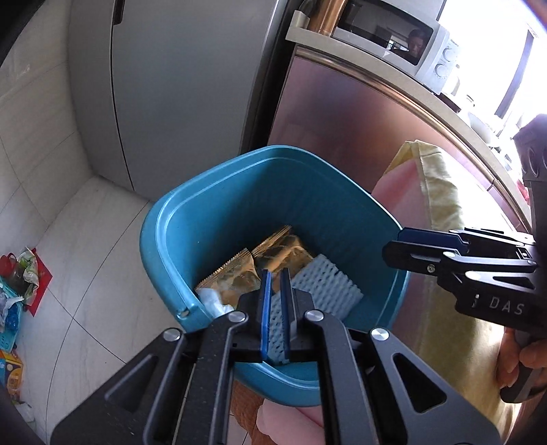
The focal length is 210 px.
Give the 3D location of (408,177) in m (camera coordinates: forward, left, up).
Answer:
(0.324, -0.242, 0.081)

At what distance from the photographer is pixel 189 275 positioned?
0.219 metres

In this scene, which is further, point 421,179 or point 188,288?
point 421,179

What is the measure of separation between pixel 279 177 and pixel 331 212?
0.072 m

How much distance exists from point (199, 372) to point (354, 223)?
0.216m

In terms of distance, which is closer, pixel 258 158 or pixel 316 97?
pixel 258 158

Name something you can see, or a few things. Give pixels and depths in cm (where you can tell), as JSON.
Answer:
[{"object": "microwave", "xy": [396, 37]}, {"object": "reddish cabinet", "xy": [359, 130], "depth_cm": 48.8}, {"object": "silver fridge", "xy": [178, 85], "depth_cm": 42.0}, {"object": "crumpled white tissue", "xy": [214, 302]}, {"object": "white foam net sleeve", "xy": [321, 284]}, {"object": "blue bin", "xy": [191, 239], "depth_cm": 19.6}]

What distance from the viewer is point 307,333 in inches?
2.90

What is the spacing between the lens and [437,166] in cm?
24.9

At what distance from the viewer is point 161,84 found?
0.419 metres

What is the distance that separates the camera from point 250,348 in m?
0.066

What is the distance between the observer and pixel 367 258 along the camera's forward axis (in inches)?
8.85

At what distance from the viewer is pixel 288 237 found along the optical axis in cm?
27.9

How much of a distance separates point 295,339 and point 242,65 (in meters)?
0.483

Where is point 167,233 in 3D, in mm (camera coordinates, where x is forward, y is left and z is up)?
(142, 80, -9)

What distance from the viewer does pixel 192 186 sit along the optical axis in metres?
0.158

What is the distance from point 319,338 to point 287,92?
0.550 m

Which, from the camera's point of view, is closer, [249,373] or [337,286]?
[249,373]
